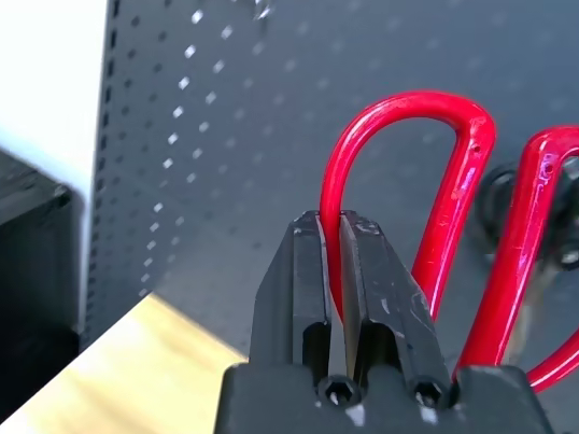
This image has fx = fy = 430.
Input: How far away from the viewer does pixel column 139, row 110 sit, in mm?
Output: About 334 mm from the camera.
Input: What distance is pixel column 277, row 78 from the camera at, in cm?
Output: Somewhere near 27.1 cm.
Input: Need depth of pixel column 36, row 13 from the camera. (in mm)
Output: Roughly 515 mm.
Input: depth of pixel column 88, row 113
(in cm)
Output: The camera is 56.3 cm from pixel column 88, row 113.
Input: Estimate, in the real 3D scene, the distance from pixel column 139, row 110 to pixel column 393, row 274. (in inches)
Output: roughly 11.7 in
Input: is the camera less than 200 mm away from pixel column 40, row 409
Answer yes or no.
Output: No.
